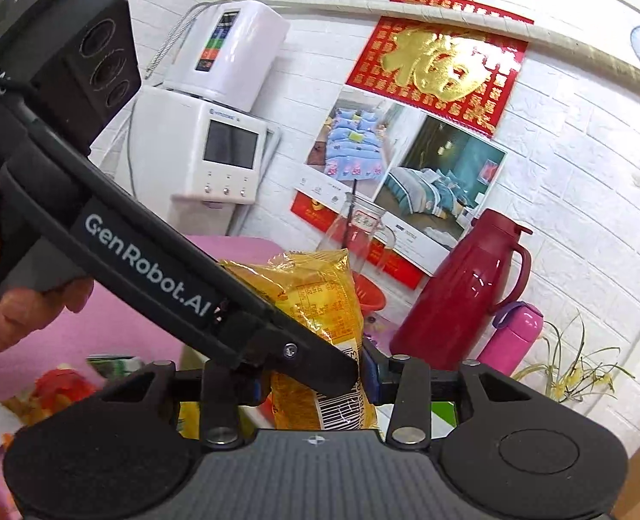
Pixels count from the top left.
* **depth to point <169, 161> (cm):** 66.3
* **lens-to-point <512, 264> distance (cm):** 49.3
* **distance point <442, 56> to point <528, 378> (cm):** 67.5
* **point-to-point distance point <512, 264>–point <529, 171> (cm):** 18.0
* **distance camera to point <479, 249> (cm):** 46.3
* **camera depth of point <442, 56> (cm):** 54.8
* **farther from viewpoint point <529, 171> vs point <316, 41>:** point <316, 41>
